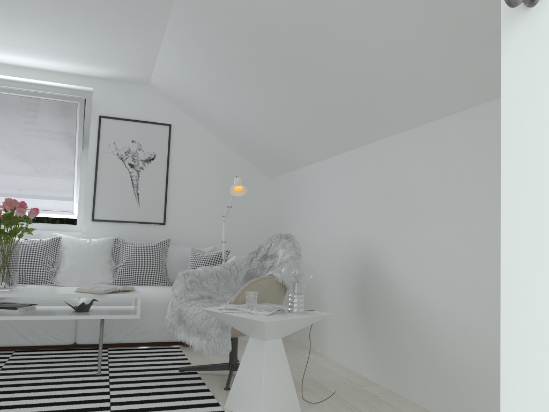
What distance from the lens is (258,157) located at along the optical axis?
5.03 meters

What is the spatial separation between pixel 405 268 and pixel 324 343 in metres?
1.27

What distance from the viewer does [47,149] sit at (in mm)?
4805

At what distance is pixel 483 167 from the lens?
2.36m

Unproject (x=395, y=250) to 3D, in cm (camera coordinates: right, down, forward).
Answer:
(77, 28, 302)

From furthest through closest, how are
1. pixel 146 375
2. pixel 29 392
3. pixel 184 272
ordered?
pixel 184 272 → pixel 146 375 → pixel 29 392

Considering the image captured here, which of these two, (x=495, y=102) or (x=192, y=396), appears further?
(x=192, y=396)

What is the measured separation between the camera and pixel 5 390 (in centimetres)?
267

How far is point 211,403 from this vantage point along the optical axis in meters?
2.58

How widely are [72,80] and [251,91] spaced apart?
2138 mm

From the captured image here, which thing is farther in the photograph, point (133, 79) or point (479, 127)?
point (133, 79)

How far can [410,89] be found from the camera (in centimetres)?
261

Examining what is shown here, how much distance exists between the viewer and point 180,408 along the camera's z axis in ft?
8.17

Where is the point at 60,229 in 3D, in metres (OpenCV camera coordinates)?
(-2.15, 0.23, 4.76)

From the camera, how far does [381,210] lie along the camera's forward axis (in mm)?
3205

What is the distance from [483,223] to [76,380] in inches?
98.8

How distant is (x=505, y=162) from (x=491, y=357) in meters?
2.07

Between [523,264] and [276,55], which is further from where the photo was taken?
[276,55]

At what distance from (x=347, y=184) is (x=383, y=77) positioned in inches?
46.0

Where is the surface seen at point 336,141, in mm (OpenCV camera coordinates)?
(482, -494, 3670)

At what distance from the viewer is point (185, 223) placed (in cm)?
505

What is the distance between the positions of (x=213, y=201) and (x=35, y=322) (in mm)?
2171

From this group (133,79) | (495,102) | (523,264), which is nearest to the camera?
(523,264)
